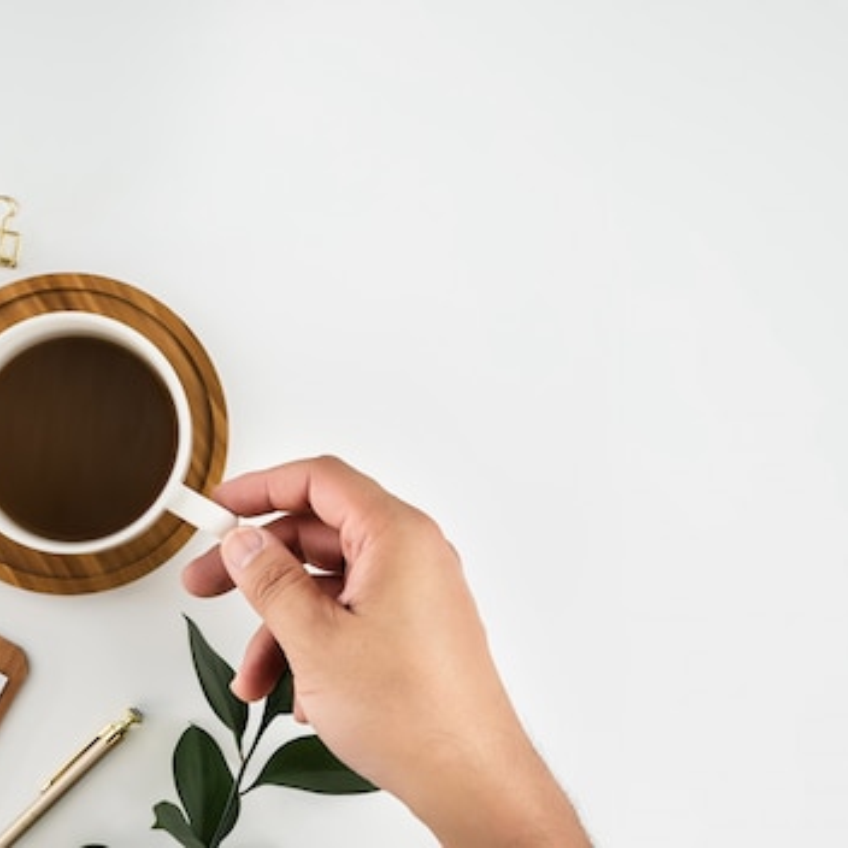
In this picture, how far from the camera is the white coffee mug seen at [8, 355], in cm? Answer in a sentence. The white coffee mug seen at [8, 355] is at a depth of 54.3 centimetres.
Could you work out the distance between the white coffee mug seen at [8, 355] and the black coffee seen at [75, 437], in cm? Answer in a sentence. As the crow flies, the white coffee mug seen at [8, 355] to the black coffee seen at [75, 437] is 4.4 centimetres.
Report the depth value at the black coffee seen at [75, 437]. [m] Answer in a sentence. From the lens, the black coffee seen at [75, 437] is about 0.567 metres away.
